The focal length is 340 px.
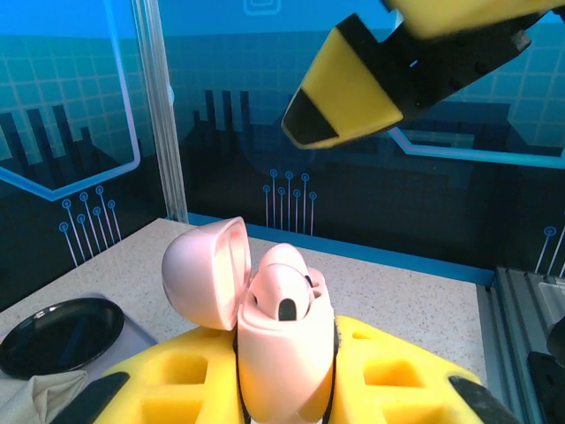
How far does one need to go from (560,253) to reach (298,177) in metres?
0.488

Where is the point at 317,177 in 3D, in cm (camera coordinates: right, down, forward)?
(7.2, -7.1, 71.1)

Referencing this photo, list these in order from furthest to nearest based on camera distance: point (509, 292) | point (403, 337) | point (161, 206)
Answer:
point (161, 206) → point (509, 292) → point (403, 337)

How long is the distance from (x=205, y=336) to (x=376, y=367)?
0.036 meters

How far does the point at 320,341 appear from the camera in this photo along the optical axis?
2.52 inches

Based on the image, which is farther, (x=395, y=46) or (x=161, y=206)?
(x=161, y=206)

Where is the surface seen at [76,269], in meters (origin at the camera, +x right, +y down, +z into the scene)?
(-0.394, 0.111, 0.651)

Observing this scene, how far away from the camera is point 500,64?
0.141 m

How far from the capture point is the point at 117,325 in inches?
19.22

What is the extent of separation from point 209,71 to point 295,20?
210 mm

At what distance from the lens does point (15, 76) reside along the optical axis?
1.716 feet

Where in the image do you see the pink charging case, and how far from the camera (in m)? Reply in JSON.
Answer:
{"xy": [282, 344], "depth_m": 0.062}

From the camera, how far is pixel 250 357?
0.064 meters

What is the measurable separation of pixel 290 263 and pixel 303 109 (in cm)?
10.5

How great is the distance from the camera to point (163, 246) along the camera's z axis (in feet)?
2.389

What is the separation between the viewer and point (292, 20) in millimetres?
608

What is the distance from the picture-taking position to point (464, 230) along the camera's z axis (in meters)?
0.632

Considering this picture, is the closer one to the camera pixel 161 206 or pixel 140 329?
pixel 140 329
